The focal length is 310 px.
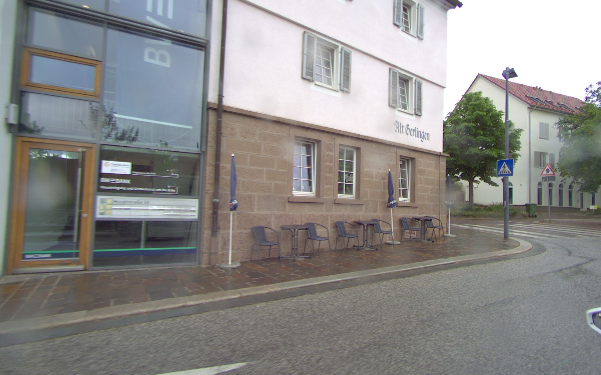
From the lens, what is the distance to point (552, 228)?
13815 millimetres

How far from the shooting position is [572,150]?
17.9 meters

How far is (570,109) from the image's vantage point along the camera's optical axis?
34.4m

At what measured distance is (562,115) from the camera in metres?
28.1

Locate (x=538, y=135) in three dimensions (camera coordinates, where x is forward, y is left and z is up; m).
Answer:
(32.93, -25.16, 5.61)

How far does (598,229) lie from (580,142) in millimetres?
5674

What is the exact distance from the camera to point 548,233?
1231cm

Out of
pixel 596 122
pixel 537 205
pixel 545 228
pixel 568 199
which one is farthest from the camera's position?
pixel 568 199

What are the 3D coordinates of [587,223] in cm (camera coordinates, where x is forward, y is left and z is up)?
(1616, -1492, -170)

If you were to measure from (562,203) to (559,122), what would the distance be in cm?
1080

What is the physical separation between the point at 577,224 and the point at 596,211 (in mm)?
13799

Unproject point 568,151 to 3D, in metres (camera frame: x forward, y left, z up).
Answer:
(19.15, -16.50, 2.32)

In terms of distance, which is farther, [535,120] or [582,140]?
[535,120]

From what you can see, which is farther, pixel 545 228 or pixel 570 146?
pixel 570 146

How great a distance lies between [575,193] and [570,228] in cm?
2798

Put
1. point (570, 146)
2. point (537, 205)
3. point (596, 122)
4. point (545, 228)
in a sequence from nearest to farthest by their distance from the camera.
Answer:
point (545, 228), point (596, 122), point (570, 146), point (537, 205)

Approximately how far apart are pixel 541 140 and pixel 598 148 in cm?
1875

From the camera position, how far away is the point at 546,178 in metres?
33.0

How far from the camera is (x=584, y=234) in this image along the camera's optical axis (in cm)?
1209

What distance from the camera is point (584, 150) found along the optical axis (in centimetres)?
1673

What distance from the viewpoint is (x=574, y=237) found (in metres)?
11.0

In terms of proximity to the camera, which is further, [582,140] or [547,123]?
[547,123]

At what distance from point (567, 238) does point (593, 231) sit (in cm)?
355
